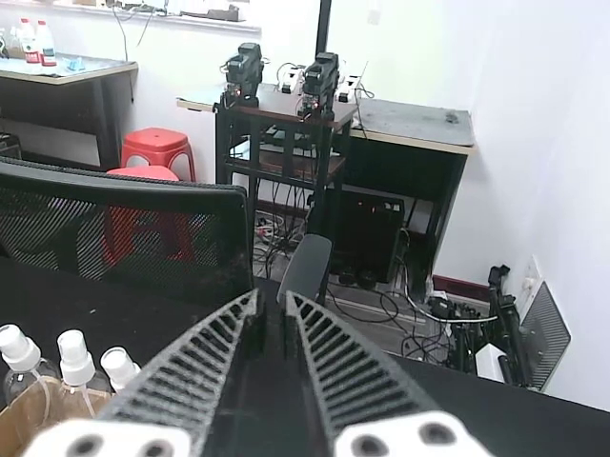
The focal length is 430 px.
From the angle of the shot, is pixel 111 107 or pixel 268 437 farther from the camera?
pixel 111 107

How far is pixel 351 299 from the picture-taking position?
1.533 metres

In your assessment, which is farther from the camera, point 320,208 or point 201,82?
point 201,82

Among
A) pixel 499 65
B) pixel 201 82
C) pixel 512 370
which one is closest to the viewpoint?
pixel 512 370

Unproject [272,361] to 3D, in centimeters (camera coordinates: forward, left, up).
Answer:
(48.2, 3.0, -15.3)

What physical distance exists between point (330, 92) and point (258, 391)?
85.4cm

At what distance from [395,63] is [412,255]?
2.497 feet

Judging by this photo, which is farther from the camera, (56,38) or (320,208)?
(56,38)

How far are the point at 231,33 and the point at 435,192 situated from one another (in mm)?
997

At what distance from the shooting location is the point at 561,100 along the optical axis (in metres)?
1.335

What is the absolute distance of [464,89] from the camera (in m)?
1.451

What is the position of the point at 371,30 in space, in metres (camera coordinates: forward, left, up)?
(1.466, -0.243, 0.656)

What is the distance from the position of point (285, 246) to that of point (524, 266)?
865 millimetres

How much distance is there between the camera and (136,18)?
1793mm

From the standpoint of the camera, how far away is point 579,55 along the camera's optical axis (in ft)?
4.162

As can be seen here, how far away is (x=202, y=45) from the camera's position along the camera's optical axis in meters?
1.754

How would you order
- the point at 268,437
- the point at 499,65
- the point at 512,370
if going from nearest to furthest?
1. the point at 268,437
2. the point at 512,370
3. the point at 499,65

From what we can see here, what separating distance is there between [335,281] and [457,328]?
46.5 centimetres

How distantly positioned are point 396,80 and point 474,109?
0.280m

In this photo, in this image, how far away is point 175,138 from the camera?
1885 mm

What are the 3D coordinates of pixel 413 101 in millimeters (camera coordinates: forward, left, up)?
(1520, -400, 433)

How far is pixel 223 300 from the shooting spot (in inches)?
21.83

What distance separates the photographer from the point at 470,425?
1.408 feet
